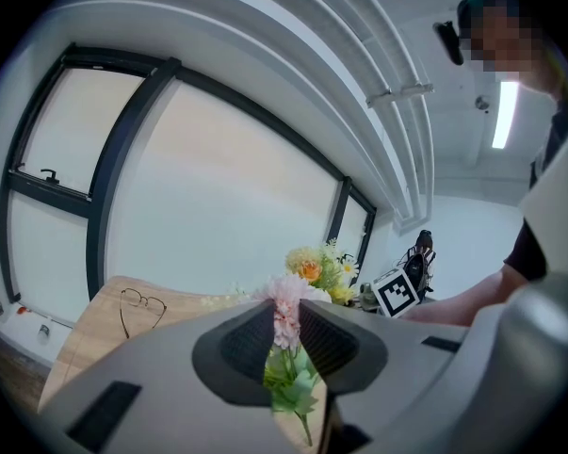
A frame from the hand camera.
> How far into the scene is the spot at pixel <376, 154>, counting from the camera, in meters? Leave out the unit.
1.190
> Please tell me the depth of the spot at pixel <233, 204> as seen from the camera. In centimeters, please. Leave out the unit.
88.6
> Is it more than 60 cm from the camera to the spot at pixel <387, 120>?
yes
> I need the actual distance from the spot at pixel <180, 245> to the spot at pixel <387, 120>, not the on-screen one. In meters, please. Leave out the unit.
1.618
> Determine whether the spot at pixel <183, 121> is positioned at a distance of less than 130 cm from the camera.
yes
